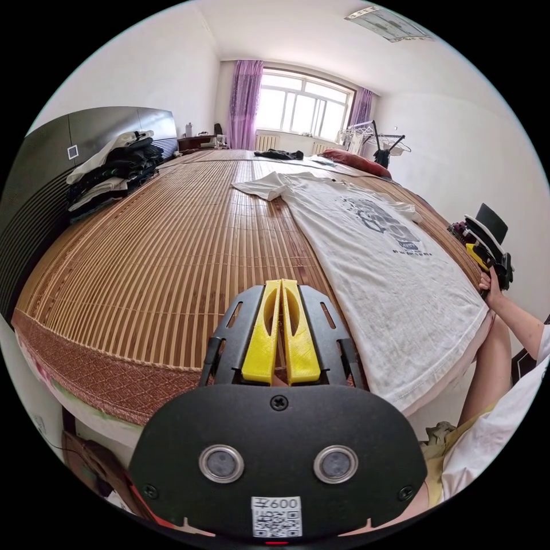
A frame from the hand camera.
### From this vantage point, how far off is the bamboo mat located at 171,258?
22.8 cm

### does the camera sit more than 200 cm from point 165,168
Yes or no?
no

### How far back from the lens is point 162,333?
14.7 cm

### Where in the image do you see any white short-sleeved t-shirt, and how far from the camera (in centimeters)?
378,258, 30.2 cm

